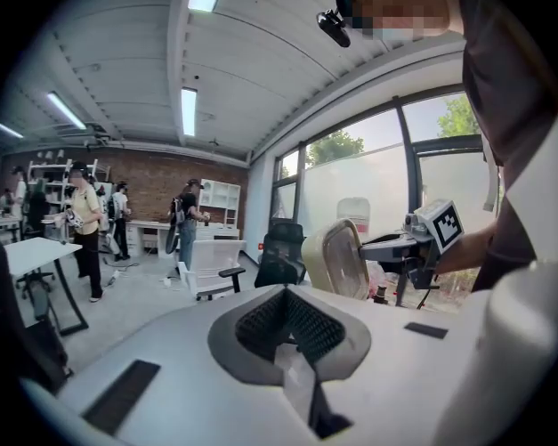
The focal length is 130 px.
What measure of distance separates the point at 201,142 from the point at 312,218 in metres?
3.41

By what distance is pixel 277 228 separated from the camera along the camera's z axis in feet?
4.28

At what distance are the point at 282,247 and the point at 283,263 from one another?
14.8 cm

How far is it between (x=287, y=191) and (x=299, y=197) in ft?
1.62

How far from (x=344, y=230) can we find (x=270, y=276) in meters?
1.13

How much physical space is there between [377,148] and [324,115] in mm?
875

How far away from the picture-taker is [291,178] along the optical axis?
2.61m

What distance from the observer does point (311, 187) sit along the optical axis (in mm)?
2185

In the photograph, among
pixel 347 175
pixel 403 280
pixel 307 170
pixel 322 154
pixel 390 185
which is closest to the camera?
pixel 403 280

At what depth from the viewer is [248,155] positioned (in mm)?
3550

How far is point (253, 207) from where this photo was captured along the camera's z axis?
3.51 metres

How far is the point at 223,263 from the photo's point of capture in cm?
123.9

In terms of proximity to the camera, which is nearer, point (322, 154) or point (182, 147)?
point (322, 154)

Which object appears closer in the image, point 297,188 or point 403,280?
point 403,280

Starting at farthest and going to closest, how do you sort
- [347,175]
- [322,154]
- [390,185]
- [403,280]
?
[322,154] → [347,175] → [390,185] → [403,280]

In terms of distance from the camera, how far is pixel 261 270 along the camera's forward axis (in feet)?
4.13

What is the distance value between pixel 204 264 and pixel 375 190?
1.89m

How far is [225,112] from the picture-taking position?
1966mm

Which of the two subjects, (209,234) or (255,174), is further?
(255,174)

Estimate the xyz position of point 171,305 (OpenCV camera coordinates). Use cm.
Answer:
(-125.8, 96.7, 120.0)

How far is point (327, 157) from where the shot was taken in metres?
1.89

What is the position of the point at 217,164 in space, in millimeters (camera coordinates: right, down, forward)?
(-1699, -1613, 3379)

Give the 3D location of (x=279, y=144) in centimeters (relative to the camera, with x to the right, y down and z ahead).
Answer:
(1.1, -161.2, 254.2)
